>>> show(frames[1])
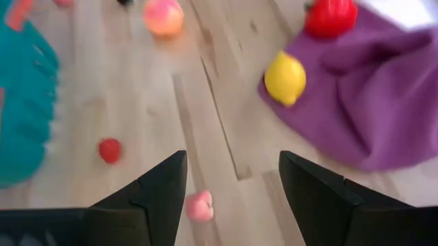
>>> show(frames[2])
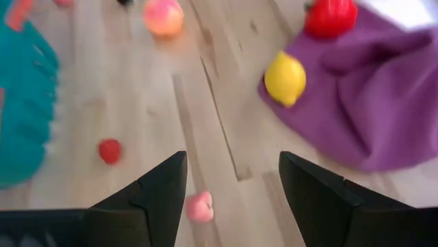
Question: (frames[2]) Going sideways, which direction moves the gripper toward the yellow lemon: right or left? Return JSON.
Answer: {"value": "right"}

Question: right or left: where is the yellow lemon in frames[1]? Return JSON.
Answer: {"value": "right"}

